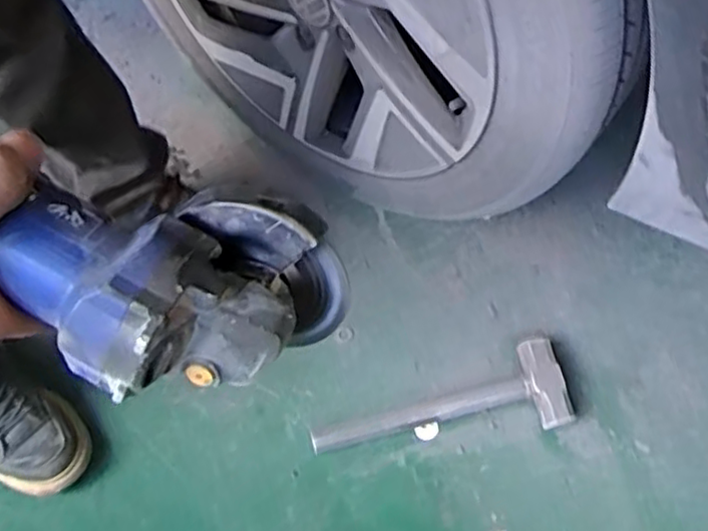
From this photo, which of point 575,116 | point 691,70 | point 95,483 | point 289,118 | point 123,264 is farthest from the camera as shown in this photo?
point 289,118

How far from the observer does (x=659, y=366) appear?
0.897 m

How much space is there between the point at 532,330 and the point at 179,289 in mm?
689

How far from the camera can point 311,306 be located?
0.367 m

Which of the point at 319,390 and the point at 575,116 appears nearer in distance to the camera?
the point at 575,116

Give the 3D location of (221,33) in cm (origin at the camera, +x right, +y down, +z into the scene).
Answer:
(-17.2, -30.0, 88.8)

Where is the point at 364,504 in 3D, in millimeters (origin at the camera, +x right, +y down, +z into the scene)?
(12, 279, 802)

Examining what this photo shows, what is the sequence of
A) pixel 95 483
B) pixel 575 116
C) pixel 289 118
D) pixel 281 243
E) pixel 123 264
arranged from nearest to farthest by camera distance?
pixel 123 264 → pixel 281 243 → pixel 575 116 → pixel 95 483 → pixel 289 118

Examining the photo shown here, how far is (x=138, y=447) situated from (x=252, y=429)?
5.30 inches

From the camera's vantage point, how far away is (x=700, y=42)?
18.32 inches

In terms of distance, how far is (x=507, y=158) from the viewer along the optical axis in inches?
27.34

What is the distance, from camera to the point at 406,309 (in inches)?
36.51

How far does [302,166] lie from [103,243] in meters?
0.691

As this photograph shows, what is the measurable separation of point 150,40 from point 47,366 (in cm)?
58.4

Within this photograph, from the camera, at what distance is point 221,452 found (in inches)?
32.31

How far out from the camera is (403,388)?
866 millimetres

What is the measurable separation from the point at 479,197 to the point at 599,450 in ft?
1.160

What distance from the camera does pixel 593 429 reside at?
33.77 inches

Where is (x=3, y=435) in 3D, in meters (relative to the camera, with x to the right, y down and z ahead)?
(-0.393, 0.191, 0.771)

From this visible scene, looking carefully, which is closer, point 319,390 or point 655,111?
point 655,111

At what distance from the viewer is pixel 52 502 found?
79.0cm

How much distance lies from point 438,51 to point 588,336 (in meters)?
0.461

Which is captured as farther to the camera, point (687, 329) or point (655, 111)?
point (687, 329)
